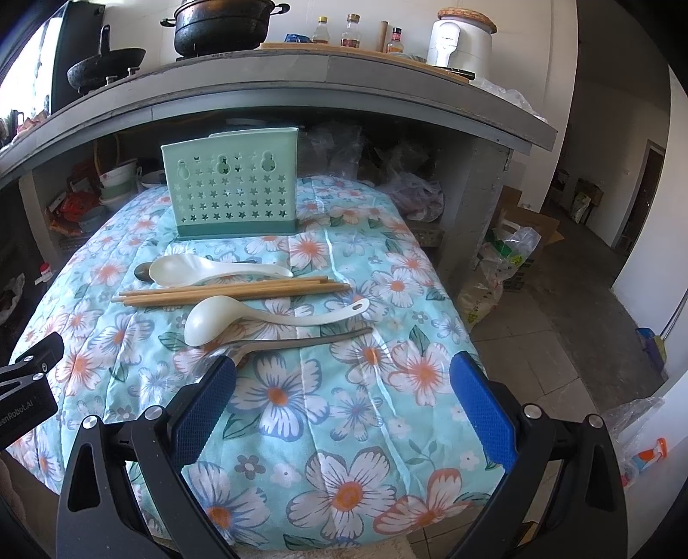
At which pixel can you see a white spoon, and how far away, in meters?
[215,269], 0.273 meters

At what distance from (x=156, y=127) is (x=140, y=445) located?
1.20 metres

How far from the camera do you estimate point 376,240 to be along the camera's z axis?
36.8cm

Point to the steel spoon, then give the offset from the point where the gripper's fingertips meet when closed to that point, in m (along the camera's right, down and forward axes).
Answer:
[301,342], offset (-0.033, 0.012, 0.084)

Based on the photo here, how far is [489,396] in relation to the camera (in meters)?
0.07

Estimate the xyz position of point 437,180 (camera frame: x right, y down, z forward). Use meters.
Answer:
(0.288, -0.309, 0.714)

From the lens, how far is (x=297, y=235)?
1.112 feet

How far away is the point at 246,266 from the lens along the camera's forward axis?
0.27 metres

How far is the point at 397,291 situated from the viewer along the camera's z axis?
0.964 ft

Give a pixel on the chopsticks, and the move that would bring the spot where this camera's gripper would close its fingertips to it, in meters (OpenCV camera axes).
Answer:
[232, 290], offset (-0.106, -0.030, 0.113)

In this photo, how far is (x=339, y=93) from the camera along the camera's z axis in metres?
0.42

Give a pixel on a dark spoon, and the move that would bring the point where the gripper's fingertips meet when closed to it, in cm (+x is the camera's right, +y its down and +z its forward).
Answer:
(143,271), offset (-24.5, -5.2, 13.2)

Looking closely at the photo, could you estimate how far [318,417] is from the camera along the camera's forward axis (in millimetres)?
168

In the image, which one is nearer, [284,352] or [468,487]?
[468,487]

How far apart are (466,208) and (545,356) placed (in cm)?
76.6

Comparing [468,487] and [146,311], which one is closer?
[468,487]

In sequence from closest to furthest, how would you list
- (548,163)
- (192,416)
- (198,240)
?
(192,416) → (198,240) → (548,163)

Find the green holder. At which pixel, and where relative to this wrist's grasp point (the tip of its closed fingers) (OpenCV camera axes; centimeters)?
(230, 189), offset (-14.2, -15.7, 17.4)

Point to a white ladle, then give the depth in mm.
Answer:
(267,318), 225 mm

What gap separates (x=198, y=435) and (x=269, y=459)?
9.1cm

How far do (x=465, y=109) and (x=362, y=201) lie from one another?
309mm

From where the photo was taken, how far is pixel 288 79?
357 mm

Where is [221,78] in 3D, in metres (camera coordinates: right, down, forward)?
(-0.214, -0.369, 0.330)
